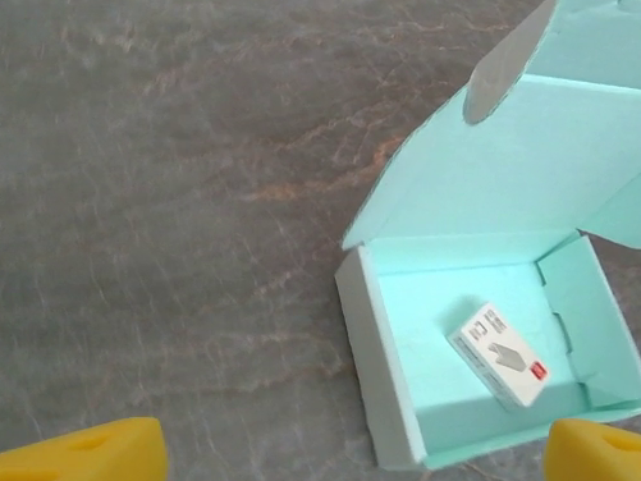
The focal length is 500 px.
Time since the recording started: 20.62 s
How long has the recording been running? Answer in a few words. 20.62 s
At what distance from the camera does pixel column 434, row 202 appear? Roughly is fine. 224 millimeters
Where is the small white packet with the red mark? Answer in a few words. Inside the open mint box
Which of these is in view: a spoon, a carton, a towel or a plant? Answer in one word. Carton
What's the camera depth reading for pixel column 91, row 420? Roughly is fine. 208 millimeters
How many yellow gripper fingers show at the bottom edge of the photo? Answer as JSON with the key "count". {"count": 2}
Depth of pixel column 536, row 183 from the viewer? Roughly is fine. 233 millimeters
